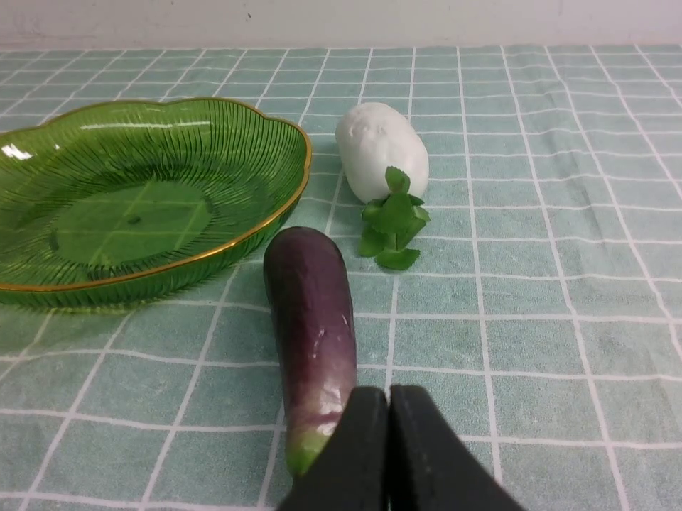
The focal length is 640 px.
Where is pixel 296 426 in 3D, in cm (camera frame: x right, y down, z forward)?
(-1.8, 6.8, 25.6)

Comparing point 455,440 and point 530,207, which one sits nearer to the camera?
point 455,440

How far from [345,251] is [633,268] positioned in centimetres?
17.0

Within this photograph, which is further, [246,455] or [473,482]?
[246,455]

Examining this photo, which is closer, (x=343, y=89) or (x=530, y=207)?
(x=530, y=207)

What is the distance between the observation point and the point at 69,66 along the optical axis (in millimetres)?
738

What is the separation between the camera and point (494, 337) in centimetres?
32.7

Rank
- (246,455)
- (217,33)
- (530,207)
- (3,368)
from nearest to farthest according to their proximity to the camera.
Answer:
(246,455)
(3,368)
(530,207)
(217,33)

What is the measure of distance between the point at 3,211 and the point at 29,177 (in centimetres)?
3.7

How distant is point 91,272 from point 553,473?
288 mm

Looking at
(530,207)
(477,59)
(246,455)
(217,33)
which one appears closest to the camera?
(246,455)

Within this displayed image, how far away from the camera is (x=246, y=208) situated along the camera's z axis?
446mm

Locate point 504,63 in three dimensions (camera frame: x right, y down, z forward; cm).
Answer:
(16.8, -19.8, 66.2)

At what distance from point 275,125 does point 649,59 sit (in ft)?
1.348

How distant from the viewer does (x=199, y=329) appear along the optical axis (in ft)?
1.136

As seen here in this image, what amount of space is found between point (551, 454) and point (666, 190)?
0.251 meters

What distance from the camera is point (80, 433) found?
29.6 cm

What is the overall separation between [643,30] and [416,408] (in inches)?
28.55

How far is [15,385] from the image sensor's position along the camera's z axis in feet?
1.061

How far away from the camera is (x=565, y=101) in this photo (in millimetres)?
572

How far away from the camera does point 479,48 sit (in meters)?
0.701

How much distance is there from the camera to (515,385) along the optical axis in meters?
0.299

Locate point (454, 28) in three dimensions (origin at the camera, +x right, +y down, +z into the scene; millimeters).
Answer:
(126, -253, 719)
